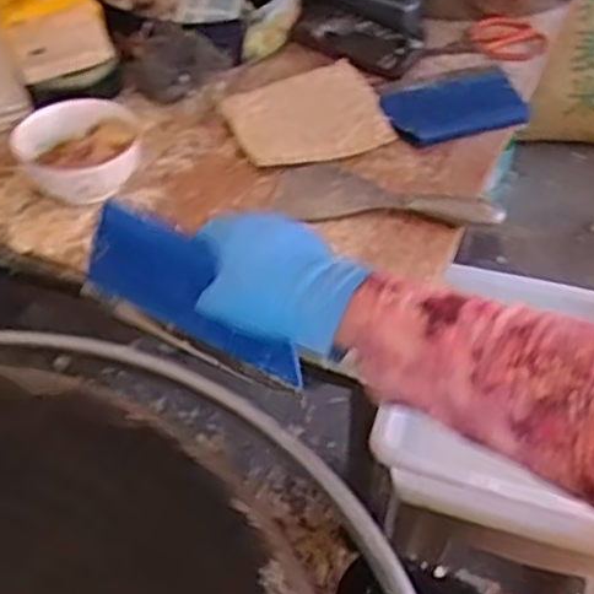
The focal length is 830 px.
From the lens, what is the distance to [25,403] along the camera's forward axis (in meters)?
0.624

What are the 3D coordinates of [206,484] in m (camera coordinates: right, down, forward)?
(-0.061, 0.128, 0.566)

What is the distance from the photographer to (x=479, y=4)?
3.555ft

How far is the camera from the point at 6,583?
0.523 meters

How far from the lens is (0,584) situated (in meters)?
0.523

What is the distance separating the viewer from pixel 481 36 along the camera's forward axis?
1057 mm

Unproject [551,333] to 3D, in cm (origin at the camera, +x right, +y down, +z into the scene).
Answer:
(12.8, 1.8, 41.5)

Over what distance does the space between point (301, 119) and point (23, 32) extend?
0.992 ft

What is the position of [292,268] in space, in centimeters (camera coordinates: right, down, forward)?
(-0.3, -1.7, 49.7)

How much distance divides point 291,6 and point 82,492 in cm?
71.9

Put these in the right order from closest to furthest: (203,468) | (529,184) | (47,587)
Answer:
(47,587) < (203,468) < (529,184)

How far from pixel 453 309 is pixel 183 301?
223 millimetres

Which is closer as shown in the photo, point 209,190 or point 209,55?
point 209,190

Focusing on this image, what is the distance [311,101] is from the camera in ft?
3.074

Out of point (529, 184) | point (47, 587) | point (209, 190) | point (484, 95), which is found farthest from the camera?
point (529, 184)

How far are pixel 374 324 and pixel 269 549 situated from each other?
17.8 centimetres

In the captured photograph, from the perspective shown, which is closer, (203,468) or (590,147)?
(203,468)

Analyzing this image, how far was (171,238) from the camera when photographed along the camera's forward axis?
1.858 feet

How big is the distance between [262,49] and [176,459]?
59.7cm

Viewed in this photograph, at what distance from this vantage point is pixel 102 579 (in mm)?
521

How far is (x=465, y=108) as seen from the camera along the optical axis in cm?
91.1

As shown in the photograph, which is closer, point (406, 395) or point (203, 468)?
point (406, 395)

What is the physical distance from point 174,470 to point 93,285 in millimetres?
169
